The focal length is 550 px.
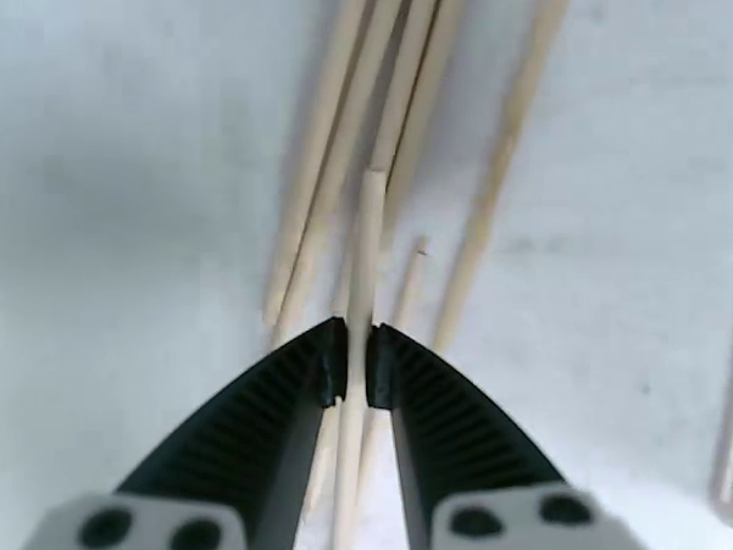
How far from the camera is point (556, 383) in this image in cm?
16.6

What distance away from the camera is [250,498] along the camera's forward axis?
0.276 feet

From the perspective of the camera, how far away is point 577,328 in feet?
0.531

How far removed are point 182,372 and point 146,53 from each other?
0.277 ft

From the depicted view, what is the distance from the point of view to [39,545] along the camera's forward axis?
72mm

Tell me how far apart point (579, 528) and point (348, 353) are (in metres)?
0.076

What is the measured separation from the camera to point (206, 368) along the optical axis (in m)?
0.158

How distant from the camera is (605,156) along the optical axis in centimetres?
14.8

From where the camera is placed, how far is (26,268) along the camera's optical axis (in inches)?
5.81

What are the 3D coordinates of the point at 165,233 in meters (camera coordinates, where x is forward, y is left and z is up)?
(0.147, 0.053, 0.011)

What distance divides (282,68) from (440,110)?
41 mm

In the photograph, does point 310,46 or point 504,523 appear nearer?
point 504,523

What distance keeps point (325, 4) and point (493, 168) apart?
0.059 m

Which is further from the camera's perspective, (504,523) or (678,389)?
(678,389)

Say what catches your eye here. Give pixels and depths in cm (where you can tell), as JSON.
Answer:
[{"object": "loose chopsticks", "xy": [351, 114], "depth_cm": 14.1}, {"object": "single chopstick", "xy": [368, 248]}]

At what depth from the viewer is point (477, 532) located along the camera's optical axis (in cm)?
7.5

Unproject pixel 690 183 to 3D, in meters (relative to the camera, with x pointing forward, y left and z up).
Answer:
(0.152, -0.091, 0.026)
